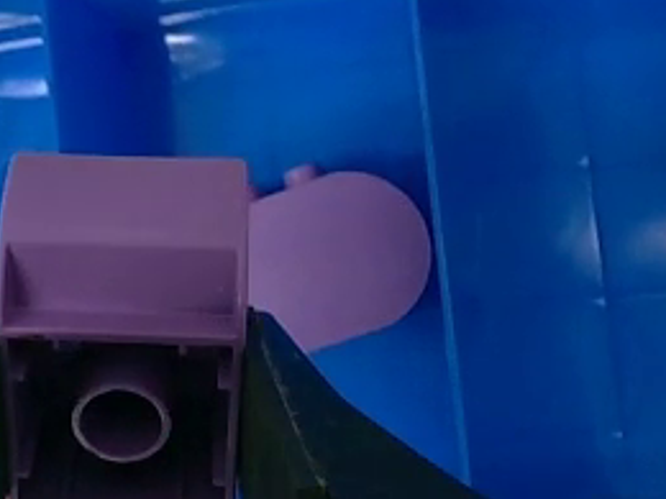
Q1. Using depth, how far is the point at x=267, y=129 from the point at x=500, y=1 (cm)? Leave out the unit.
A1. 6.9

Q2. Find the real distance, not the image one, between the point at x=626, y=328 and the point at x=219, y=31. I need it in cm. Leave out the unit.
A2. 13.1

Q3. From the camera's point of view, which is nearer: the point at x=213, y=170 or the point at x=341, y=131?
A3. point at x=213, y=170

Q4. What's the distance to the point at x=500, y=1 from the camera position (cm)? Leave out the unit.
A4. 26.8

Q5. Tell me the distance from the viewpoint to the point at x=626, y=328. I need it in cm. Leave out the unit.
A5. 26.8

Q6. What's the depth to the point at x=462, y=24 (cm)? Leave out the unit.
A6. 26.9

